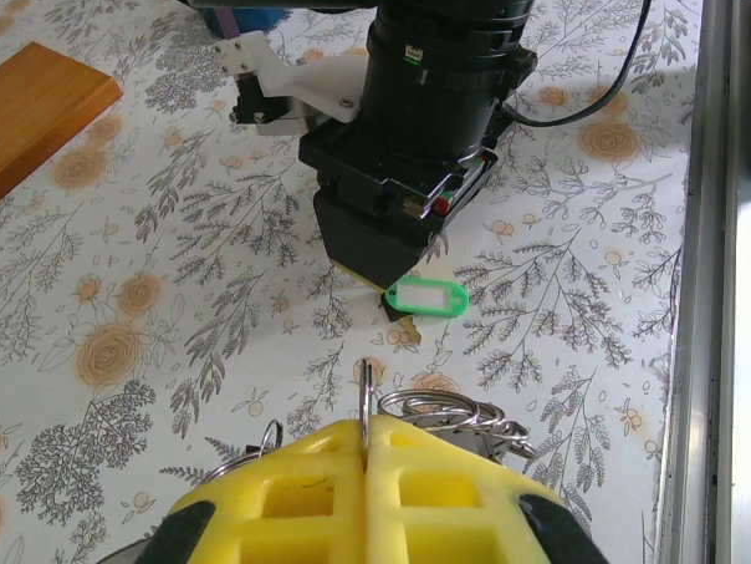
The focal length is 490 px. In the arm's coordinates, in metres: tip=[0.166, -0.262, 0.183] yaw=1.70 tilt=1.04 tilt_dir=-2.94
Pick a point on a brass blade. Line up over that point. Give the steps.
Brass blade: pixel (410, 330)
Where the gripper would land: (408, 526)
Offset right in the image ≈ 0.007 m
Offset up in the image ≈ 0.101 m
Image right, in the arm's axes = (cos(yaw), sin(yaw)) = (cos(1.70), sin(1.70)) = (-0.129, 0.992)
Image up, in the arm's axes = (-sin(yaw), cos(yaw)) = (-0.992, -0.129)
Move = offset right × image right + offset up × image up = 0.007 × (-0.129, 0.992) + 0.101 × (-0.992, -0.129) = (-0.101, -0.006) m
New position = tip + move = (0.166, -0.262) + (-0.101, -0.006) = (0.065, -0.268) m
Distance to move = √((-0.101)² + (-0.006)²) = 0.101 m
Lined up before the move (within 0.02 m)? 0.101 ≥ 0.02, so no
